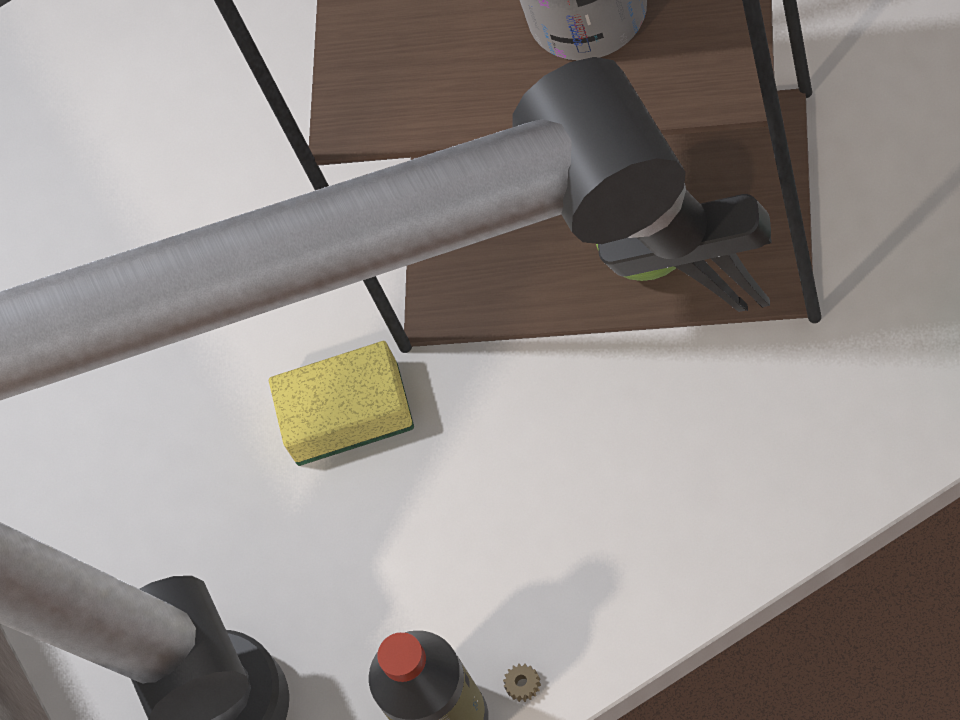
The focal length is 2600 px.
<question>Quick check: how far is the bottle @ (423, 680) from the sponge @ (340, 403)? Round it.</question>
<answer>1 ft</answer>
<question>please estimate depth for the gear @ (525, 689)
Round it.</question>
<answer>6 ft</answer>
<question>Could you work out the distance between the gear @ (525, 689) and the spot at pixel (242, 79)? Round it.</question>
<answer>2 ft</answer>
<question>What depth does the camera see the bottle @ (423, 680) at? Round it.</question>
<answer>6 ft</answer>
